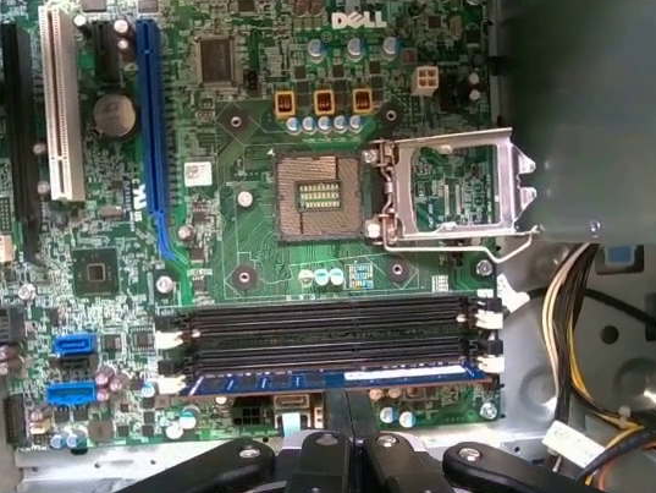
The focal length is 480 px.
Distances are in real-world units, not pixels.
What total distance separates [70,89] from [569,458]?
28.5cm

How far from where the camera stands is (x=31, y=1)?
0.737ft

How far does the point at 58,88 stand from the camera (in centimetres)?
21.3

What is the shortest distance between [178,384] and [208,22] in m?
0.17

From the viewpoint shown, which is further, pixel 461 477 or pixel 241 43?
pixel 241 43

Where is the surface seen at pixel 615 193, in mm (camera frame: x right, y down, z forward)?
(97, -18, 165)

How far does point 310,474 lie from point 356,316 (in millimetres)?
140

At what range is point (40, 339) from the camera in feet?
0.75

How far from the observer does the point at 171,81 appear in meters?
0.23

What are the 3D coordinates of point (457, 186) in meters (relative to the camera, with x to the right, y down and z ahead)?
(0.064, -0.029, 0.240)

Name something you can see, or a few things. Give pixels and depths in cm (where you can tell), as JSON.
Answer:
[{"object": "motherboard", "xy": [240, 252], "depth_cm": 23.4}, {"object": "ram", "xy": [336, 381]}, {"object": "white end clips", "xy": [494, 365], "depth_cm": 22.5}, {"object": "CPU socket", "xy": [318, 196], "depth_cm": 23.5}]

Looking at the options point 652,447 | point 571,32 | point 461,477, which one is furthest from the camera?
point 652,447

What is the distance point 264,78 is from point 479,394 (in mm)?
190

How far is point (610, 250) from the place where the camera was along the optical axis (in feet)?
0.84

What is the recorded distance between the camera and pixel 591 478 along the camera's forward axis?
0.735ft

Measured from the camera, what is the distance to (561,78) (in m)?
0.20

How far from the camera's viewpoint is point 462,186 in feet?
0.79

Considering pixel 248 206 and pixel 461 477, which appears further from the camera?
pixel 248 206
